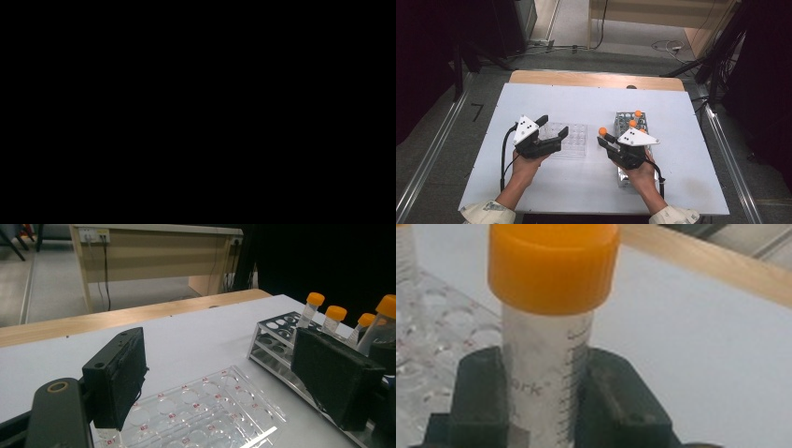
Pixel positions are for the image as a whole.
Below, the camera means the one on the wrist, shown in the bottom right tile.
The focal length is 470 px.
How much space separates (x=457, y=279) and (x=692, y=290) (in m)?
0.20

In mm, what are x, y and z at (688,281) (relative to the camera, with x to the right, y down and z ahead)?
(79, -46, 439)

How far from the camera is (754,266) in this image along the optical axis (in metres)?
0.52

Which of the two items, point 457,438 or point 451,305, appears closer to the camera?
point 457,438

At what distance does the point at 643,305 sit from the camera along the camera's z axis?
0.40 metres

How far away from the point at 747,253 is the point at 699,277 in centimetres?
173.7

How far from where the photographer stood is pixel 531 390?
84 millimetres

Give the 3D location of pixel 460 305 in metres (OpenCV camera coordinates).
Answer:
(-0.074, -0.017, 0.259)

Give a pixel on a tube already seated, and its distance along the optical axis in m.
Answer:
[396, 231], 0.244 m

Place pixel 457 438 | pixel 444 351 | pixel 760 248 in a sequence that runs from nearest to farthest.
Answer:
pixel 457 438 → pixel 444 351 → pixel 760 248

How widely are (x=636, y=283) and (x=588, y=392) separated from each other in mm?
348

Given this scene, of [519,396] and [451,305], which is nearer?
[519,396]

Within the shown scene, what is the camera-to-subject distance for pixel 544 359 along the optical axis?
0.261ft

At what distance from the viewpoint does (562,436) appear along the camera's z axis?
94 mm

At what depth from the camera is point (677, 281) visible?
43.8 cm

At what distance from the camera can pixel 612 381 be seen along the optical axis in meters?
0.09

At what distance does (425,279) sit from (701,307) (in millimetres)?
226

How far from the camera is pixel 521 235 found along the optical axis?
0.232ft
